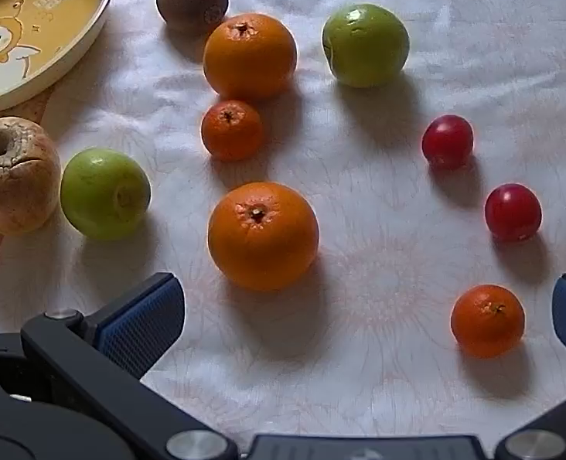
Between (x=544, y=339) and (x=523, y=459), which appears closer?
(x=523, y=459)

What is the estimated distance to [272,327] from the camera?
303 mm

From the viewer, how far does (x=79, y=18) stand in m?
0.43

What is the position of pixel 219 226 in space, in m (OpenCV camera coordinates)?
(-0.032, -0.001, 0.293)

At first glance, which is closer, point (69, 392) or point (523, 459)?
point (523, 459)

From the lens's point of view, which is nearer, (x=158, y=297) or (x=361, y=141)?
(x=158, y=297)

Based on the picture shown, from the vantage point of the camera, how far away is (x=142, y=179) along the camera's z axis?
0.32m

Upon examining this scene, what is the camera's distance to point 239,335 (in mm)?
303

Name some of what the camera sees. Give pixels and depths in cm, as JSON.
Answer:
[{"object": "green apple", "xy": [105, 192], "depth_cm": 30.8}, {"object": "wrinkled tan apple", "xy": [7, 173], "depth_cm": 30.5}]

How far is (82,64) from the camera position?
1.353 feet

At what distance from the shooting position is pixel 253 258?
285 millimetres

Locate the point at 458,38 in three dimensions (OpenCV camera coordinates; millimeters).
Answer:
(123, -135, 378)

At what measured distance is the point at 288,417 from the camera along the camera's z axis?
27.9cm

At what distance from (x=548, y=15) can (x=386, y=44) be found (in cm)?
14.9

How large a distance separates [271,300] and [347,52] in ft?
0.51

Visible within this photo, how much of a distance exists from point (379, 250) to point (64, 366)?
0.25 meters

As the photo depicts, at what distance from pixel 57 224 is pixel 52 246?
1.5 cm

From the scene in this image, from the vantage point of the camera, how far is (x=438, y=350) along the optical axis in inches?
11.19
